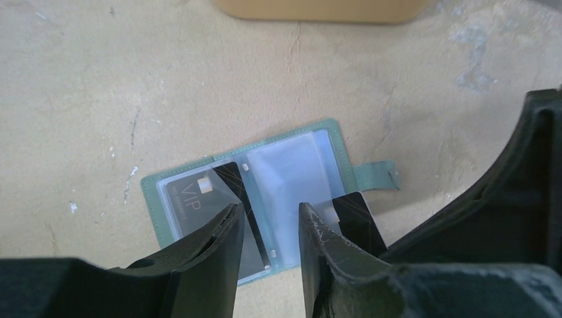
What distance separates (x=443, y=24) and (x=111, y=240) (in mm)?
323

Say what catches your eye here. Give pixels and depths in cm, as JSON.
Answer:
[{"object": "card holder", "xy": [265, 192], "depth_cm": 21.6}, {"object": "tabletop", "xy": [100, 79], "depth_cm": 22.1}, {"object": "VIP card", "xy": [199, 199], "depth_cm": 22.3}, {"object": "thin credit card", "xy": [356, 214], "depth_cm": 17.9}]

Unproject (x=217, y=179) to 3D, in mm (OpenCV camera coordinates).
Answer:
(-53, 14, 223)

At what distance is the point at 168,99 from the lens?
0.224 metres

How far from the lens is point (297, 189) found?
21.9 cm

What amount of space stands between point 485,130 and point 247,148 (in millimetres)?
199

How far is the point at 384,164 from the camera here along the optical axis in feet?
0.763

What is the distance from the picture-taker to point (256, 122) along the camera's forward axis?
22.8cm

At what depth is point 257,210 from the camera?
0.216 metres

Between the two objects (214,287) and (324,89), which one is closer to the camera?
(214,287)

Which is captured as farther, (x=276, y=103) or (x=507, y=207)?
(x=276, y=103)

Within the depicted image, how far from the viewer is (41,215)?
0.218 meters

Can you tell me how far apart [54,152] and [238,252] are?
0.187 m

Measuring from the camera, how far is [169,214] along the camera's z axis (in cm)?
22.3

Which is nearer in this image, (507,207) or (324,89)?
(507,207)

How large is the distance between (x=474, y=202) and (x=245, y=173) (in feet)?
0.487

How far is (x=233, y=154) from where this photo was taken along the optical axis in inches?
8.80

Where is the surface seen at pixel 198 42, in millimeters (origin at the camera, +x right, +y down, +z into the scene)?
(-69, -95, 226)
